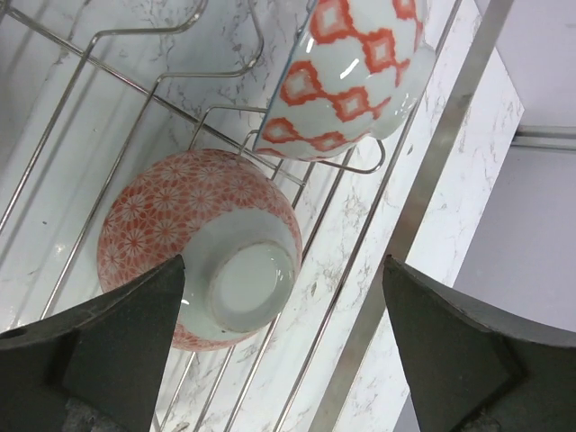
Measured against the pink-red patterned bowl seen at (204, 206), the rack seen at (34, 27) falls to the left in the image.
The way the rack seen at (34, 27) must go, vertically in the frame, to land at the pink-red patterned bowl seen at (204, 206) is down.
